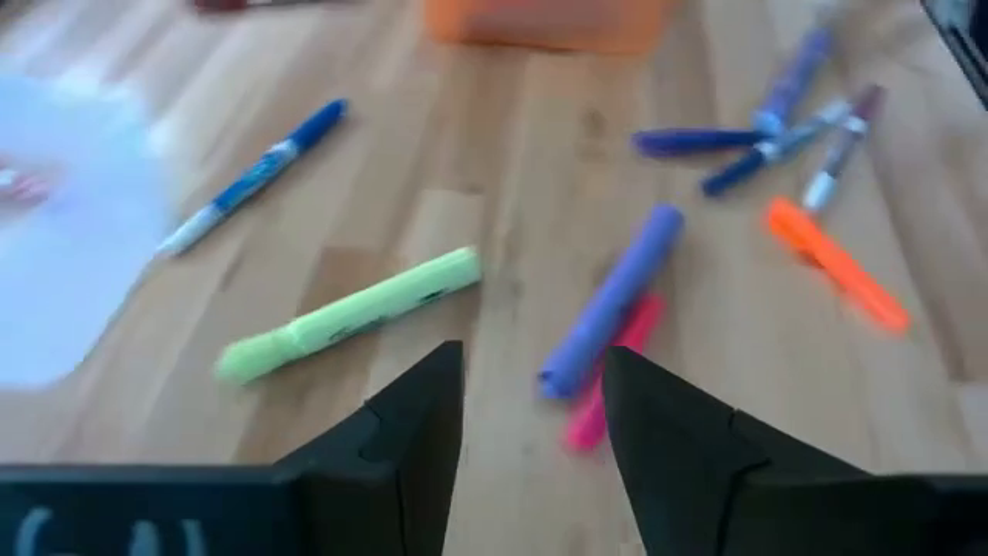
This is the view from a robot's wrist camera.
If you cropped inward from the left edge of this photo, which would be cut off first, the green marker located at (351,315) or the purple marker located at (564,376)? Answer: The green marker.
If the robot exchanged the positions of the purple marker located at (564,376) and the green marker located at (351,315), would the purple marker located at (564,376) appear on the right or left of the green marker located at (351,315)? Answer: Left.
